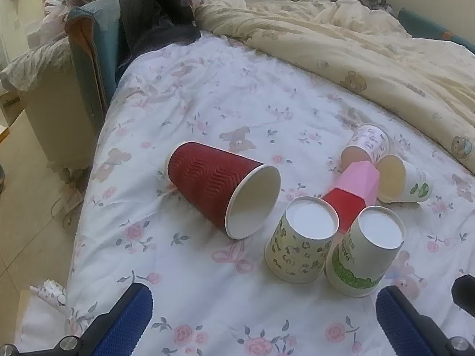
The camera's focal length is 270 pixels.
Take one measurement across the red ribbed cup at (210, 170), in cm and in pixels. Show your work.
Physical size ≈ 6.9 cm
Edge pixels: (192, 204), (222, 150)
Size in pixels = √((222 − 192)² + (204 − 150)²) = 62 px
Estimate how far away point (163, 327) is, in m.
0.209
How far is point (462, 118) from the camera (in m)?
0.515
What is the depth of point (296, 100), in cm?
52.5
